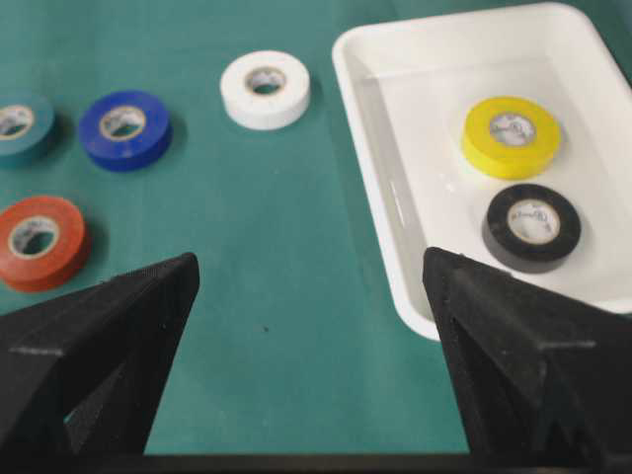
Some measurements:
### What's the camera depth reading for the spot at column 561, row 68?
55 cm.

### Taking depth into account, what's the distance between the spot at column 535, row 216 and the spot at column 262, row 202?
20 cm.

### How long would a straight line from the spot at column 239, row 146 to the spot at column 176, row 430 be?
23 cm.

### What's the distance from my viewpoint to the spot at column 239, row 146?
52 cm.

